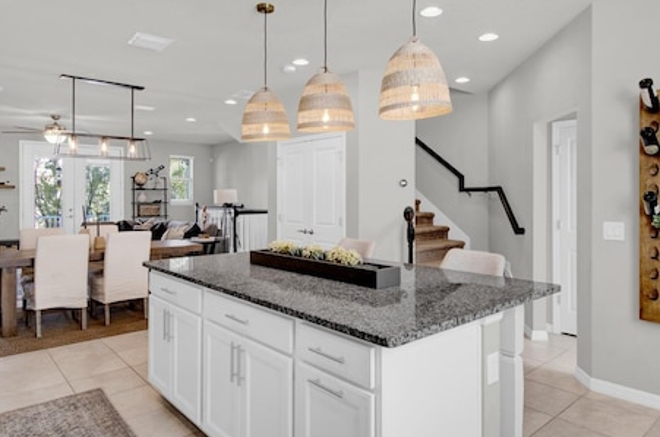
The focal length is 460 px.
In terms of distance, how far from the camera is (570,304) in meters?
4.47

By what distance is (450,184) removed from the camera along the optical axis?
5.99 metres

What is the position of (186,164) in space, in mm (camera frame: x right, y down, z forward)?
(-3587, -1369, 11597)

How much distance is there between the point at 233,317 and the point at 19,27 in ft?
10.1

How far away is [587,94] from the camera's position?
3.21 meters

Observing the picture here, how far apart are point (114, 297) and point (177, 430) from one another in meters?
2.56

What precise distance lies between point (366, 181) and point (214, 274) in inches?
98.5

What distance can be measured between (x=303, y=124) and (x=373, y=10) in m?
1.13

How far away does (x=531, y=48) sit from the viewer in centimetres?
402

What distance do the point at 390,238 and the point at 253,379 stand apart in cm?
301

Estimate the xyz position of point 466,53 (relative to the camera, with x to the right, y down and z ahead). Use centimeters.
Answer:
(124, -150, 413)

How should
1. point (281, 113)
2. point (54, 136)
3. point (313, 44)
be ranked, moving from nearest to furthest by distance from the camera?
point (281, 113), point (313, 44), point (54, 136)

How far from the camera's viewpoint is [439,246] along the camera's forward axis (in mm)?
5364

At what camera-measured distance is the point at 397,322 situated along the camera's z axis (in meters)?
1.63

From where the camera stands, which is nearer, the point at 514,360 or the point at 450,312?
the point at 450,312

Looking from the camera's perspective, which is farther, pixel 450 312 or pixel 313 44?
pixel 313 44

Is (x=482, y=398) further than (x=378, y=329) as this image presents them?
Yes

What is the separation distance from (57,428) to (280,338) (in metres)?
1.73

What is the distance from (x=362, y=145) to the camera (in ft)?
15.6

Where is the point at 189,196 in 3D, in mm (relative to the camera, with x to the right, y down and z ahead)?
(-3523, -566, 11668)

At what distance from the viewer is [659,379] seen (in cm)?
295

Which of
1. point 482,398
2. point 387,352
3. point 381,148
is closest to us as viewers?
point 387,352

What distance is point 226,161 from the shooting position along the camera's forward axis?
1129 cm
